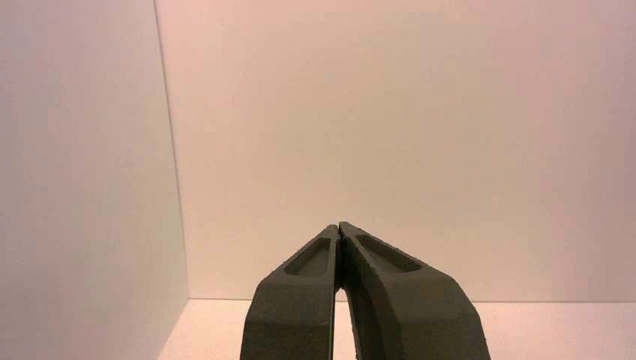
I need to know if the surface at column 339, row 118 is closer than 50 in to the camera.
Yes
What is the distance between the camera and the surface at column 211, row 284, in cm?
About 57.8 cm
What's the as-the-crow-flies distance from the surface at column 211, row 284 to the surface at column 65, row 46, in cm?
About 41.5 cm
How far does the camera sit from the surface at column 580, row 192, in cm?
About 51.4 cm
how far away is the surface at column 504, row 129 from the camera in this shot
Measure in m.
About 0.489 m
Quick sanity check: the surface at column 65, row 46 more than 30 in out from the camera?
No
